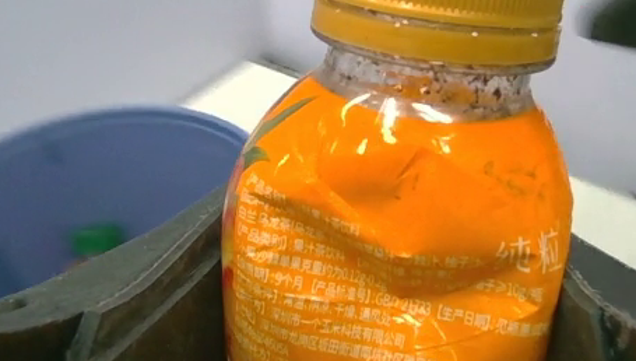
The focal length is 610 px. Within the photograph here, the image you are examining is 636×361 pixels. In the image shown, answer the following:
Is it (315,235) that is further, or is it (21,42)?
(21,42)

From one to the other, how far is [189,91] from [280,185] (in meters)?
0.906

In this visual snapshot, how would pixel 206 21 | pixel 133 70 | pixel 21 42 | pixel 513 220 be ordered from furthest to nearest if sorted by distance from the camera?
pixel 206 21 > pixel 133 70 > pixel 21 42 > pixel 513 220

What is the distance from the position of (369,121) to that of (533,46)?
0.026 meters

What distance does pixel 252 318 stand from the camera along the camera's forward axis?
0.073 metres

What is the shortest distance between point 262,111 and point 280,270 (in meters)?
0.863

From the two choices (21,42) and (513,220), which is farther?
(21,42)

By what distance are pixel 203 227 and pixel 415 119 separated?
0.042 meters

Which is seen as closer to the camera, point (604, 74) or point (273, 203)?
point (273, 203)

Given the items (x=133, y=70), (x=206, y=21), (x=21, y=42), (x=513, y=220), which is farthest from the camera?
(x=206, y=21)

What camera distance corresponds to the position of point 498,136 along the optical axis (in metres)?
0.084

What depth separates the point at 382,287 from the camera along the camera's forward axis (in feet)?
0.282

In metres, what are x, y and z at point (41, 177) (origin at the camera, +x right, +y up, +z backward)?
(-0.206, 0.004, -0.485)

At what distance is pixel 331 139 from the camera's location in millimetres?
84

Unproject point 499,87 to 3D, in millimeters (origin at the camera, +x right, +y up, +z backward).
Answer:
(26, 13, -85)

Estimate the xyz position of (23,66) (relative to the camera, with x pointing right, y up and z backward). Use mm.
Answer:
(-333, 132, -727)

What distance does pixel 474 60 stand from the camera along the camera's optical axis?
81 mm

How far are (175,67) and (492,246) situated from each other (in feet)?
2.908

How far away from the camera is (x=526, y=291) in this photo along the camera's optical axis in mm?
84

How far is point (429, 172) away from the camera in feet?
0.263

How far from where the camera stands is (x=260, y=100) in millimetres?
965

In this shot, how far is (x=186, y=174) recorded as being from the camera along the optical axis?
1.645 feet

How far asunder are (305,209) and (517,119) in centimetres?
3.4
